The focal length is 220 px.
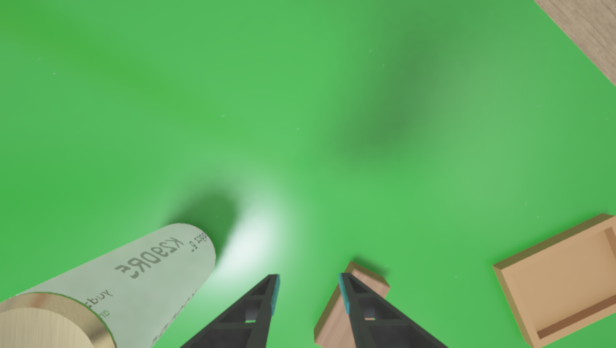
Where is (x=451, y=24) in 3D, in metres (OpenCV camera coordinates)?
(0.138, -0.144, 0.213)

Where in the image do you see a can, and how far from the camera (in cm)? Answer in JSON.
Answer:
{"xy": [113, 295], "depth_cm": 11.0}

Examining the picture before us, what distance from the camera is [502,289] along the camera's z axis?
8.93 inches

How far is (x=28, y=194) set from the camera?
0.210 meters

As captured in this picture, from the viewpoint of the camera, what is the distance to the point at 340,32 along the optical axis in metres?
0.211

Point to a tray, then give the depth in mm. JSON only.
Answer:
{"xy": [562, 281], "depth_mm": 225}

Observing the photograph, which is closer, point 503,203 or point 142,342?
point 142,342

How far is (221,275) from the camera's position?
0.219 metres

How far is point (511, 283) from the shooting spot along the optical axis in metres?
0.216

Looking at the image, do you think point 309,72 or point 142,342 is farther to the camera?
point 309,72

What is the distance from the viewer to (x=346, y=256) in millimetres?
221

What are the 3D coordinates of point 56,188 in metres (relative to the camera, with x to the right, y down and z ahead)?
(-0.239, 0.013, 0.211)

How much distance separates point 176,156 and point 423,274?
271mm

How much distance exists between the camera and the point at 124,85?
20.8 centimetres

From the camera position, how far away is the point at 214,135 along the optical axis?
0.212 meters

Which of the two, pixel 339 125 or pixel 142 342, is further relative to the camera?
pixel 339 125

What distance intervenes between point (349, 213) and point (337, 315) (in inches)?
3.66

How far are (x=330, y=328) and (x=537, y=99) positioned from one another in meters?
0.298

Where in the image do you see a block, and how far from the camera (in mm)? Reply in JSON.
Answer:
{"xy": [335, 315], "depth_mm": 203}

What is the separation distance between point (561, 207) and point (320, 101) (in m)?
0.265
